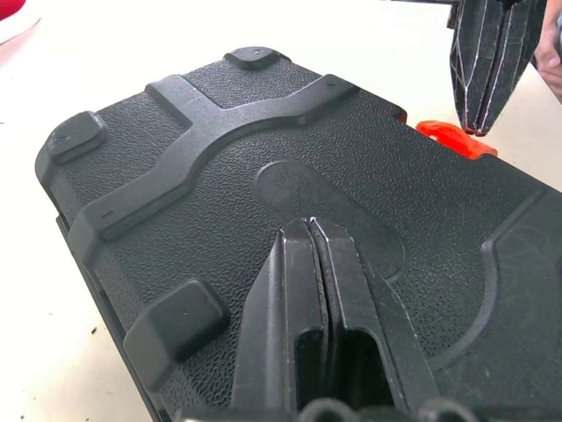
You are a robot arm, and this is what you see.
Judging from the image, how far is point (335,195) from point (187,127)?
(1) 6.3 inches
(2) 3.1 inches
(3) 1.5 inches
2
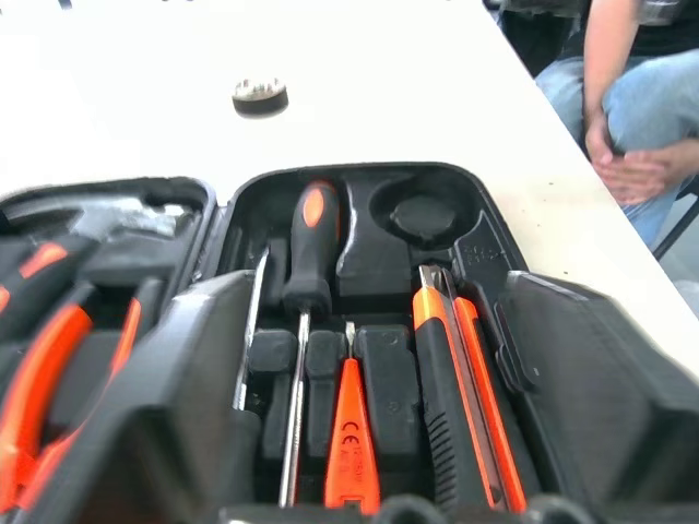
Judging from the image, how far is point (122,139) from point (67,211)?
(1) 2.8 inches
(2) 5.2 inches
2
